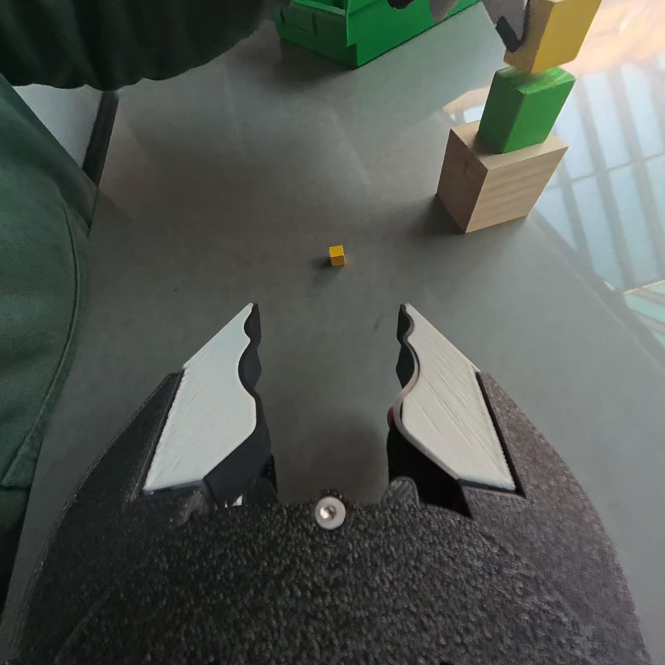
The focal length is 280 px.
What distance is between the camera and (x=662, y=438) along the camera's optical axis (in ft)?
0.448

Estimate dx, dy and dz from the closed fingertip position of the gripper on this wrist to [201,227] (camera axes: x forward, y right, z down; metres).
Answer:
(0.101, -0.119, -0.081)

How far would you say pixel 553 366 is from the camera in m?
0.159

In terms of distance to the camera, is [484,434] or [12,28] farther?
[12,28]

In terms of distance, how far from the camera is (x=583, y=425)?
143 millimetres

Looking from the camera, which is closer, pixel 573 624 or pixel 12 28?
pixel 573 624

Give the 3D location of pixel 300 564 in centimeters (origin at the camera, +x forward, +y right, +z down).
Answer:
(4.5, -0.5, 3.7)

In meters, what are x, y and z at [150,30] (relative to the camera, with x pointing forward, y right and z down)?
(0.228, -0.149, -0.247)

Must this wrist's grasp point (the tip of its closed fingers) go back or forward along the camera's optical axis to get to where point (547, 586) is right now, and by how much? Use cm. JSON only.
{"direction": "back", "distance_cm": 11.0}

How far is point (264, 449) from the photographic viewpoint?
0.241ft

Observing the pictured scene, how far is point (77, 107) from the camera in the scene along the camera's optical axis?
199.3cm

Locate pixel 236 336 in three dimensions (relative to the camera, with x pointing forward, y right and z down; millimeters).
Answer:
(106, -36, 2)

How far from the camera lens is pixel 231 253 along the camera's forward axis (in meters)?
0.233

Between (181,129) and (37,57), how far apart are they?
128 mm

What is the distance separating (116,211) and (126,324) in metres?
0.146

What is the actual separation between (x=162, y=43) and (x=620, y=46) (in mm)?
457

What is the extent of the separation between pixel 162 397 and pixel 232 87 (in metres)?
0.461

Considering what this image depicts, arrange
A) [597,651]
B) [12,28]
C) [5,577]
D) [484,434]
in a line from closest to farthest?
1. [597,651]
2. [484,434]
3. [5,577]
4. [12,28]

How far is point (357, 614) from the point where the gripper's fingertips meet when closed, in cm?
12.5

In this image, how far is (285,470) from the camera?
0.152 m

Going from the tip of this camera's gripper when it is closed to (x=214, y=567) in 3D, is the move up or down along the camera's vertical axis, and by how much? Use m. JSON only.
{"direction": "down", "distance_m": 0.052}

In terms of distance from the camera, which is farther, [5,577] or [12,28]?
[12,28]

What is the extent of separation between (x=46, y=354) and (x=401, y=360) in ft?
0.770

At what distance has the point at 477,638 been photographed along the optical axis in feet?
0.126

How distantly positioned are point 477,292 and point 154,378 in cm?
22.5

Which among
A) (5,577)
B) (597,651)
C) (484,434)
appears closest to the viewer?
(597,651)

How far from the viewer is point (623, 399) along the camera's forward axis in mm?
146
